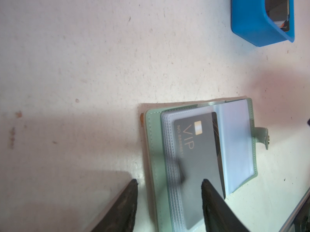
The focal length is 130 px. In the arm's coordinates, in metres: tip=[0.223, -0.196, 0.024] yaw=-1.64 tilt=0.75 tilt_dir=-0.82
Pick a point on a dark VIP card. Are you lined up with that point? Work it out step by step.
Dark VIP card: at (200, 150)
Spot straight below the gripper: (164, 185)
Gap right in the picture ≈ 0.038 m
Gap up in the picture ≈ 0.021 m
Picture right, in the arm's axes = (cos(yaw), sin(yaw)) = (cos(-1.64), sin(-1.64)) = (-0.069, -0.998)
Picture up, in the arm's axes = (-sin(yaw), cos(yaw)) = (0.998, -0.069)
Move = gap right × picture right + gap up × picture up = 0.038 × (-0.069, -0.998) + 0.021 × (0.998, -0.069) = (0.018, -0.039) m
Target = tip + move = (0.223, -0.196) + (0.018, -0.039) = (0.241, -0.235) m
Length of the move = √(0.018² + (-0.039)²) = 0.043 m
Lined up (within 0.02 m)? 0.043 ≥ 0.02, so no
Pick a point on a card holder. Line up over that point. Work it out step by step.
Card holder: at (150, 141)
Spot straight below the gripper: (164, 185)
Gap right in the picture ≈ -0.010 m
Gap up in the picture ≈ 0.032 m
Picture right, in the arm's axes = (cos(yaw), sin(yaw)) = (cos(-1.64), sin(-1.64)) = (-0.069, -0.998)
Picture up, in the arm's axes = (-sin(yaw), cos(yaw)) = (0.998, -0.069)
Move = gap right × picture right + gap up × picture up = -0.010 × (-0.069, -0.998) + 0.032 × (0.998, -0.069) = (0.033, 0.008) m
Target = tip + move = (0.223, -0.196) + (0.033, 0.008) = (0.256, -0.188) m
Length of the move = √(0.033² + 0.008²) = 0.034 m
Lined up already (within 0.02 m)? 0.034 ≥ 0.02, so no
